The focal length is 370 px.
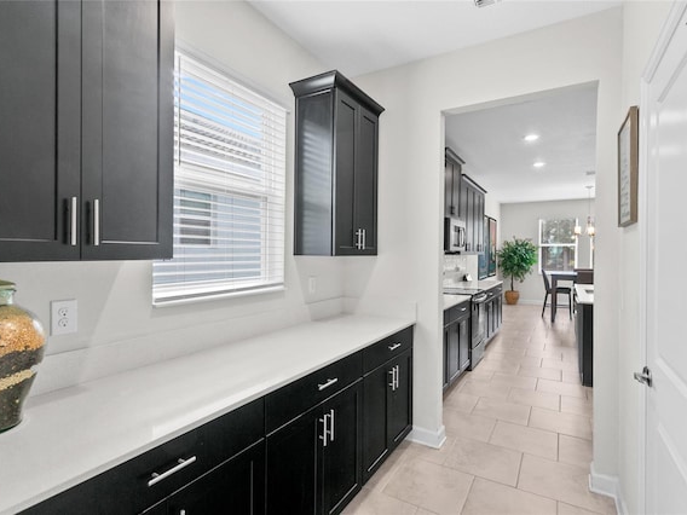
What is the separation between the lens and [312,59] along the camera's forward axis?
9.09 feet

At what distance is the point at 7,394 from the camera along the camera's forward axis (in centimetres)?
103

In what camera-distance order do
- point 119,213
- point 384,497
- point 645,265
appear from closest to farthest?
point 119,213, point 645,265, point 384,497

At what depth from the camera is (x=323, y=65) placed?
288 centimetres

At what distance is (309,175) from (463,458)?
86.3 inches

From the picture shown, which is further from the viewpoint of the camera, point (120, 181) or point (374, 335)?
point (374, 335)

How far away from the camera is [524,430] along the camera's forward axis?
9.70 feet

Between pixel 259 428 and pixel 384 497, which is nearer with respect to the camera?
pixel 259 428

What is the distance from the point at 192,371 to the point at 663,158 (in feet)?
6.44

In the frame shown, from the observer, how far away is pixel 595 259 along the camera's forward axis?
2227mm

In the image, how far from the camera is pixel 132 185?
128 cm

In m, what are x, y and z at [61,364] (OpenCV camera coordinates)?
(-1.04, 0.40, 1.40)

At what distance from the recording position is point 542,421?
3131 mm

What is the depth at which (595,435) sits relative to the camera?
87.5 inches

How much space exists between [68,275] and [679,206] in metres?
2.08

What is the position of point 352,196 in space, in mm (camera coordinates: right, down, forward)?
(63, -418, 2560)

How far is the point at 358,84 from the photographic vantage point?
3.04 meters

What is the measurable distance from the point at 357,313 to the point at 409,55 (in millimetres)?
1990

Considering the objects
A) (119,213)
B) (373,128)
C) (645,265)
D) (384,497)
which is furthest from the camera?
(373,128)

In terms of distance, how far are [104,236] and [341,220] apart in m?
1.47

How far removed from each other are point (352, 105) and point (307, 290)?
133cm

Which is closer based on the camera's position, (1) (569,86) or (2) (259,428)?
(2) (259,428)

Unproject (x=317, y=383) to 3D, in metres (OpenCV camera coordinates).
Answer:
(-0.12, 0.58, 1.73)
